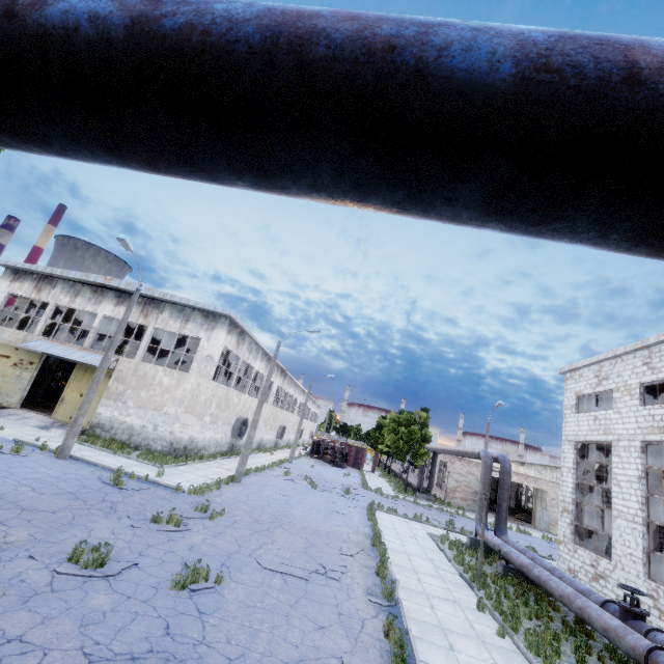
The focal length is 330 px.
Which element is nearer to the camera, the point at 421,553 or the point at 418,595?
the point at 418,595

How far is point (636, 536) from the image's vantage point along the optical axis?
44.0 ft

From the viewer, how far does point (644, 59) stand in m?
0.85

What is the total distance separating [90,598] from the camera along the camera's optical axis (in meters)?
6.32

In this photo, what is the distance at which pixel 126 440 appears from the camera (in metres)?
21.2

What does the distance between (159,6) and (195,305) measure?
23922 millimetres

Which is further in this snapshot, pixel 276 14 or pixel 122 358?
pixel 122 358

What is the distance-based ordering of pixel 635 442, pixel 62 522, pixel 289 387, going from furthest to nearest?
pixel 289 387 > pixel 635 442 > pixel 62 522

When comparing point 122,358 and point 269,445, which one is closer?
point 122,358

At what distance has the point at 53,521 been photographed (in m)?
8.95

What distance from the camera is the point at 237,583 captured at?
8227mm

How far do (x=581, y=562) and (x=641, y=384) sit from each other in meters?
9.03

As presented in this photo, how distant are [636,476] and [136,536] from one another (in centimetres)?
1894

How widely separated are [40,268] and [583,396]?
37470mm

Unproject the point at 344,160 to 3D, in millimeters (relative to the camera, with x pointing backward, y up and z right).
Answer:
(-1046, 541, 41)

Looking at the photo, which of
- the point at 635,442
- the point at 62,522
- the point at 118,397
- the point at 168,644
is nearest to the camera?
the point at 168,644

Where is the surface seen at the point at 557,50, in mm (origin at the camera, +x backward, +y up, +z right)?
(-877, 744, 596)

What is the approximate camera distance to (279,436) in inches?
1811

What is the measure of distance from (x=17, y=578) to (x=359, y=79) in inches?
384

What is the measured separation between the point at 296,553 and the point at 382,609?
3.42m

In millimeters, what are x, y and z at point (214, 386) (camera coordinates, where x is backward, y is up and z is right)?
(-23719, -3891, -8413)

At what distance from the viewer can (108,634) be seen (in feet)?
18.2

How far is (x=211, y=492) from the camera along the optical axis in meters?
15.9
